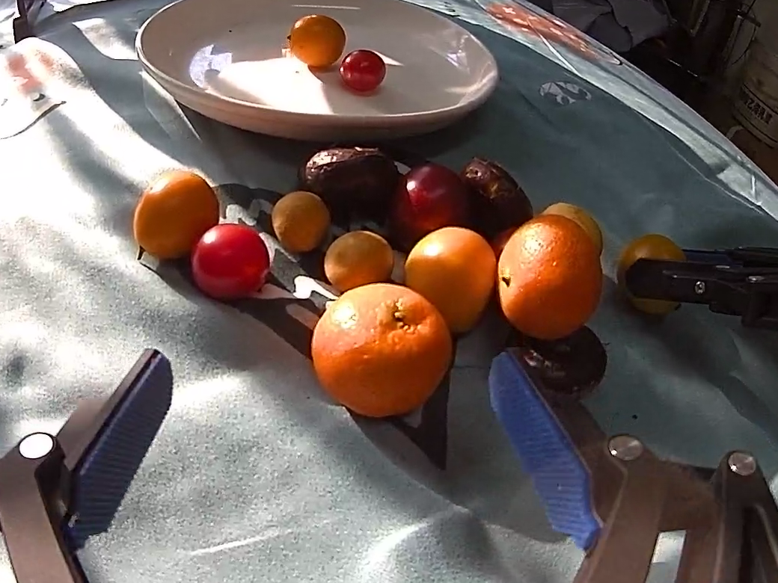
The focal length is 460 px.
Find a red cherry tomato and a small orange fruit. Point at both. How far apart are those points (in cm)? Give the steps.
Red cherry tomato: at (232, 261), depth ~ 17.0 cm
Small orange fruit: at (381, 342), depth ~ 13.4 cm
Offset across the image ~ 5.6 cm
Depth offset = 17.0 - 13.4 = 3.6 cm
Distance = sqrt(offset across the image**2 + depth offset**2) = sqrt(5.6**2 + 3.6**2) = 6.7 cm
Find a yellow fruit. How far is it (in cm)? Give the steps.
Position in the image: (452, 264)
Edge pixels: (422, 238), (486, 303)
Apparent size = sqrt((486 - 422)**2 + (303 - 238)**2) = 91 px
Physical size ~ 3.5 cm
Depth = focal length * physical size / apparent size = 460 * 3.5 / 91 = 17.7 cm
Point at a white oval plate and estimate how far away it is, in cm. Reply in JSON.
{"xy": [211, 48], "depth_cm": 32.8}
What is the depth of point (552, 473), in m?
0.072
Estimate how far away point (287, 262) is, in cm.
20.0
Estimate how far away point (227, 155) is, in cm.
24.5
